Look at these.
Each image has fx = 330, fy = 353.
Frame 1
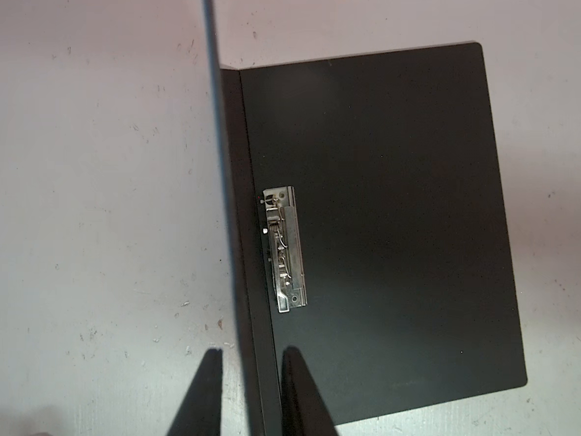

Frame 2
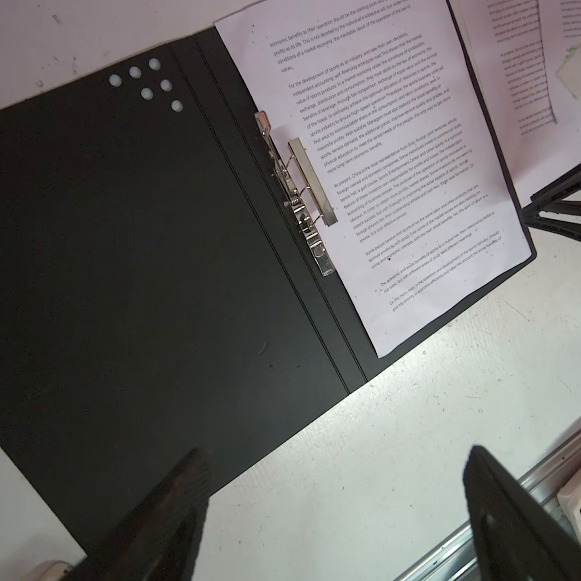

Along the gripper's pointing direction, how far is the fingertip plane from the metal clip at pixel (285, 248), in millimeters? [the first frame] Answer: Close to 178 mm.
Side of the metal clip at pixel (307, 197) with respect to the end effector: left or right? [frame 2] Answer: left
